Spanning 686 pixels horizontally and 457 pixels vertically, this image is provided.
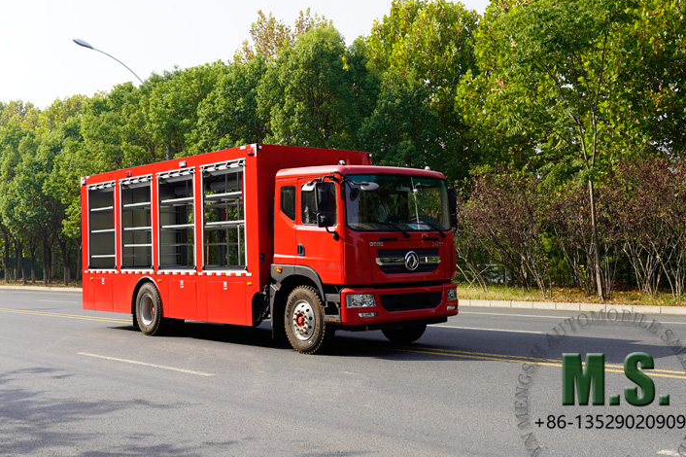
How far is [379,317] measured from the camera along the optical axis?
31.7 ft

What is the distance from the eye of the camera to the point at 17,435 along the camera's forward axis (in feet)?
20.2

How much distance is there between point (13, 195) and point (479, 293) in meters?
35.4

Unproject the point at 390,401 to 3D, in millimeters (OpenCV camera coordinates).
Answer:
(481, 1762, 7129)

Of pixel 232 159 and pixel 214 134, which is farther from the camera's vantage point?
pixel 214 134

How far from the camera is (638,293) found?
65.2 ft

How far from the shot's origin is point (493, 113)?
2644cm

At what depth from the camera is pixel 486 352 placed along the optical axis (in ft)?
32.9

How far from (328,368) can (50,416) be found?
3.59 metres

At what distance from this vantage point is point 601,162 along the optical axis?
2087 cm

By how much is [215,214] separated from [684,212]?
12392 millimetres

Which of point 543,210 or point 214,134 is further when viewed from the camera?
point 214,134

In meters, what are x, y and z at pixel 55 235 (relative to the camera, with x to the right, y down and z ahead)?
(-19.09, 0.49, 46.33)

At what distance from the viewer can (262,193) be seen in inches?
421

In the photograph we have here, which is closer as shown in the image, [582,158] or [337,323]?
[337,323]

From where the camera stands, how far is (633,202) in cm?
1844

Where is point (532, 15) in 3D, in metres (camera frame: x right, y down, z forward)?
(4.72, -5.30, 17.42)

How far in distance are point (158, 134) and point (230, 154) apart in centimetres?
2440

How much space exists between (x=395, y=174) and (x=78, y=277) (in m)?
47.4

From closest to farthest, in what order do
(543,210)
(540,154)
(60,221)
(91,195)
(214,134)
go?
(91,195) → (543,210) → (540,154) → (214,134) → (60,221)

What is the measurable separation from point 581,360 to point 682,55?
52.6 feet

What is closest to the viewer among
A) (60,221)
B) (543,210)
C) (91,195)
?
(91,195)

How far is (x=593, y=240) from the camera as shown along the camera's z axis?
1921cm
